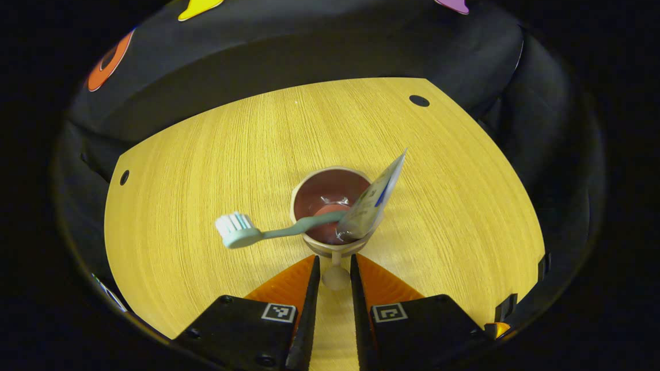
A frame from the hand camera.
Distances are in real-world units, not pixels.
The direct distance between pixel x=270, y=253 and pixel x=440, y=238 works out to 8.7 inches.
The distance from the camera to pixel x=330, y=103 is 13.2 inches.
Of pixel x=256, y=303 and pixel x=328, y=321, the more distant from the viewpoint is pixel x=328, y=321.
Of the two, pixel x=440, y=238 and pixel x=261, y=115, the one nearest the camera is pixel x=440, y=238.
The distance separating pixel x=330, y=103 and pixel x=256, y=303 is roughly 14.5 inches.
